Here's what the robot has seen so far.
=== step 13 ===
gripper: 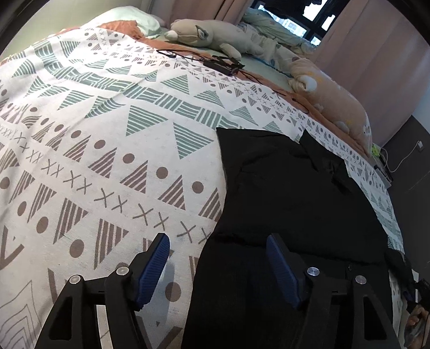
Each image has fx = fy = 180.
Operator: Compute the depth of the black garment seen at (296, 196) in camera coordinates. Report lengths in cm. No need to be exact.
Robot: around 24 cm
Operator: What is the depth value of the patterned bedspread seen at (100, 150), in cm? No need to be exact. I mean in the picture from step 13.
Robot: around 18 cm
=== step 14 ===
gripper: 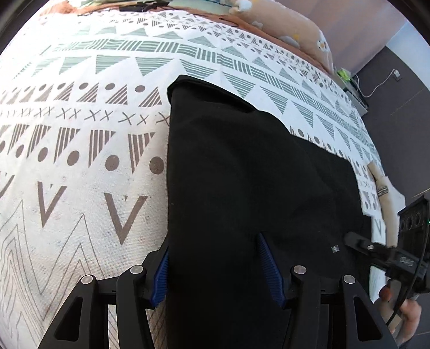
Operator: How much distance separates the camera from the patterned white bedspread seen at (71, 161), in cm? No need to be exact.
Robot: around 13 cm
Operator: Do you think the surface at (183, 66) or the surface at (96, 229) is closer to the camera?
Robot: the surface at (96, 229)
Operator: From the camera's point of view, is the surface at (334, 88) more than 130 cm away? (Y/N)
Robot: N
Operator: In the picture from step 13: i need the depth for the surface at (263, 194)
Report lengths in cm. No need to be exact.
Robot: around 21 cm
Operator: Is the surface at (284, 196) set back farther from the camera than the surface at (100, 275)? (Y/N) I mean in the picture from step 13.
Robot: Y
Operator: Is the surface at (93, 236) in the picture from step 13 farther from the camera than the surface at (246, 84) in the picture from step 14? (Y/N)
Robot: N
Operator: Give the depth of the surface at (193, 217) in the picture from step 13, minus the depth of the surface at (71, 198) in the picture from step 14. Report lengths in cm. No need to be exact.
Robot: 6 cm
